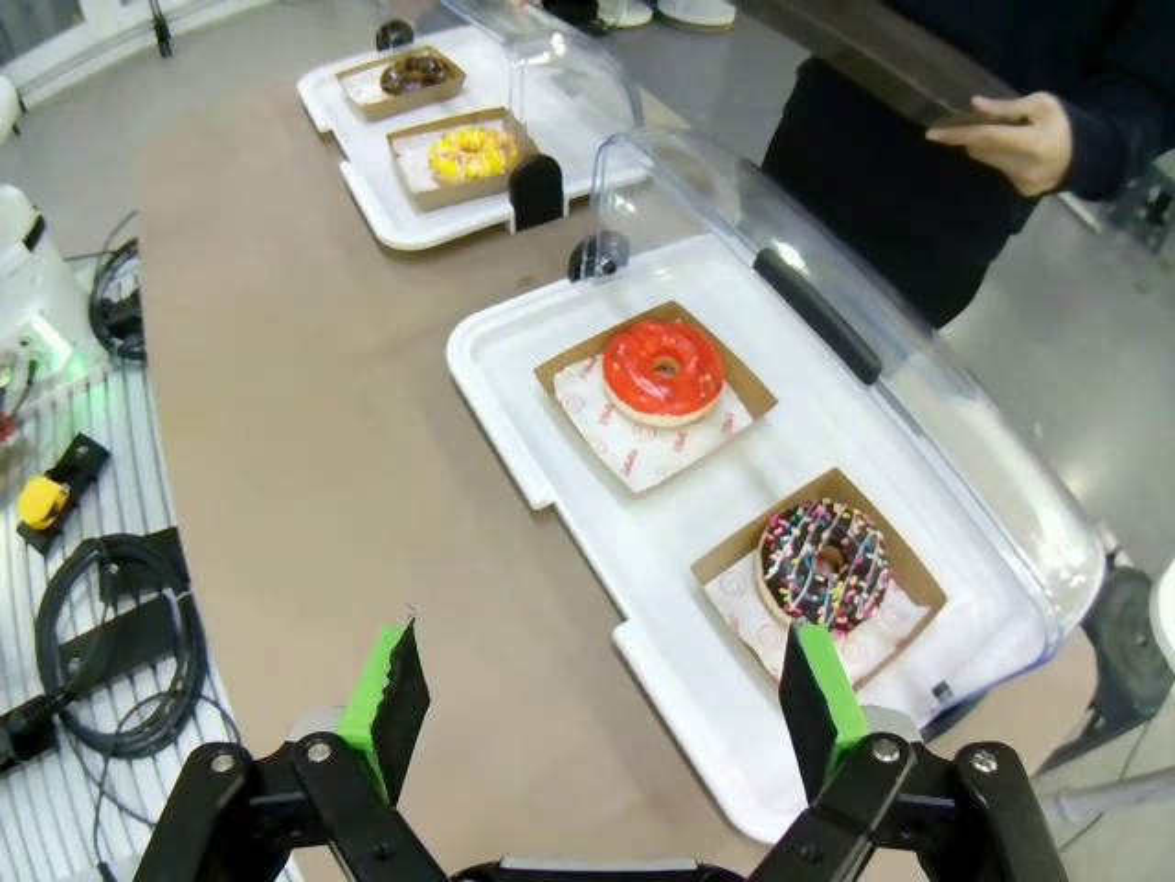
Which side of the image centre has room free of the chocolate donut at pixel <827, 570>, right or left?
left
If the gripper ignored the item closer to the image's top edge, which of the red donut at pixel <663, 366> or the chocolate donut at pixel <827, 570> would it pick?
the chocolate donut
